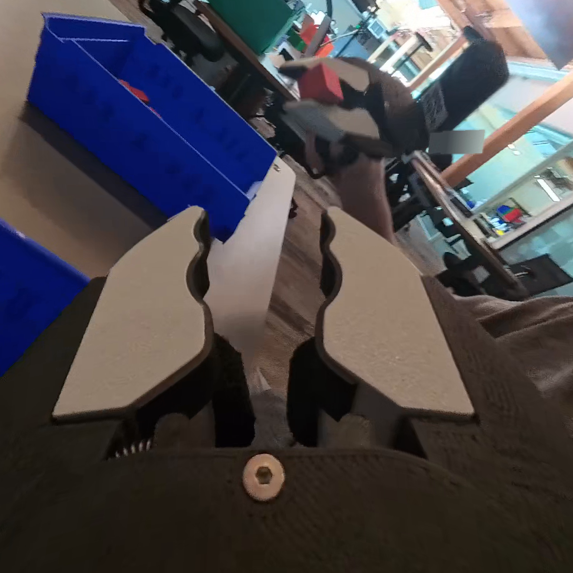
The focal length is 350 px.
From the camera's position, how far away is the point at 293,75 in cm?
26.7

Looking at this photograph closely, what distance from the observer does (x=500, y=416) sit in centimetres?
6.7

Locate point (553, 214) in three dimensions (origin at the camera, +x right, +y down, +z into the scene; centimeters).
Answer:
(275.9, -78.6, 374.7)

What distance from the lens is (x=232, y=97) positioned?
1.887m

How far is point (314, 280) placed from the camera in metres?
2.252

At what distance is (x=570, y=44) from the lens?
11.315 feet

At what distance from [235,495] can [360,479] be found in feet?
0.057

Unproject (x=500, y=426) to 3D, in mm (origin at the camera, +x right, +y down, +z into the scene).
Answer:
(36, 23, 65)

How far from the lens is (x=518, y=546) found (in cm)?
5.0

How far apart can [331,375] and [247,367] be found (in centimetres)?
33.2

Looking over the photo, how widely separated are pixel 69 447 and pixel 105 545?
18 mm

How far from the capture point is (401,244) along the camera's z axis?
4420mm

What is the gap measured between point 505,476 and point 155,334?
66 millimetres

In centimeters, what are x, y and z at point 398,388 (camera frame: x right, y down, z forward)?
(2.0, 1.8, 7.0)

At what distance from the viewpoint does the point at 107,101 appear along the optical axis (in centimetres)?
34.3

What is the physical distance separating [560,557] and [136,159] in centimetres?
43.3

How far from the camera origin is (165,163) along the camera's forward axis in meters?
0.378
